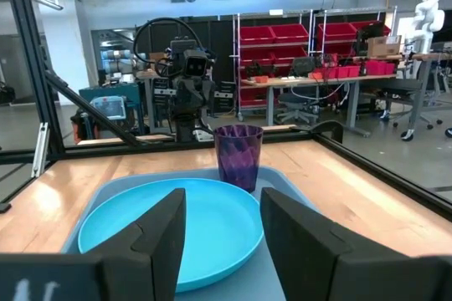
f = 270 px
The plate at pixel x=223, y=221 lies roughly 0.307 metres from the fingertips.
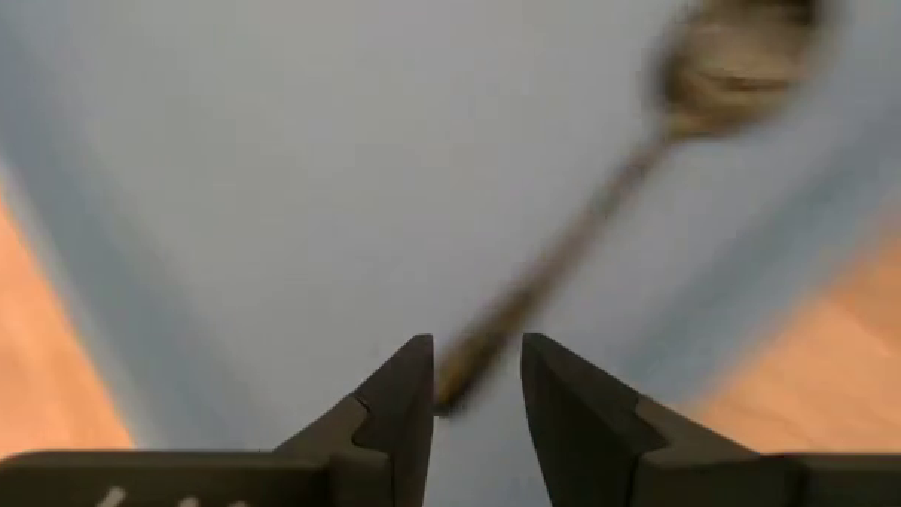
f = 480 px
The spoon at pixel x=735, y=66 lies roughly 0.124 metres from the fingertips.
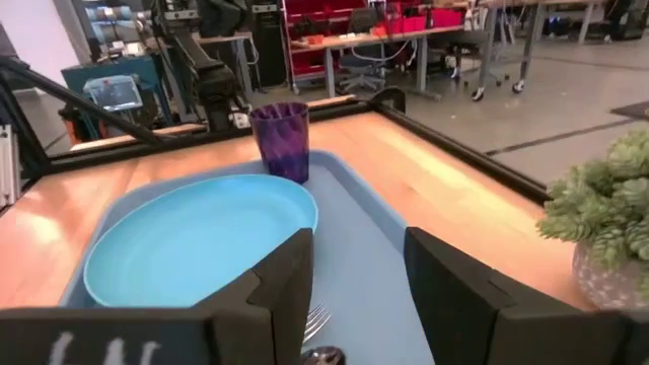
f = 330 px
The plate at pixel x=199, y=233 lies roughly 0.345 metres from the fingertips.
